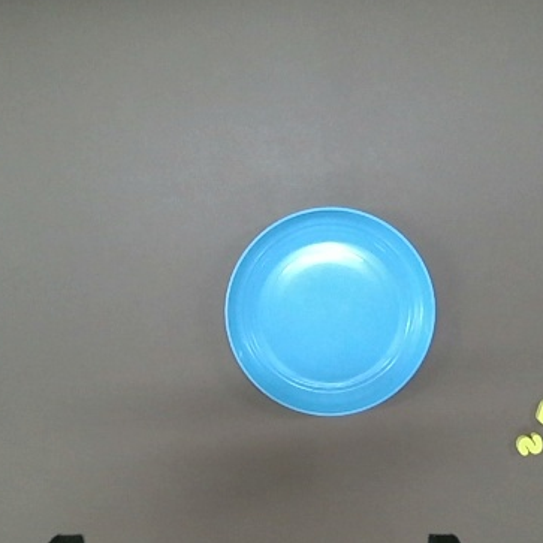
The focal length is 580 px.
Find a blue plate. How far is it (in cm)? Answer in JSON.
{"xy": [331, 302], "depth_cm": 56.3}
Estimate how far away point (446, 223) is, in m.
0.560
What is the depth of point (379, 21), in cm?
53.8
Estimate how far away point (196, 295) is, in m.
0.570
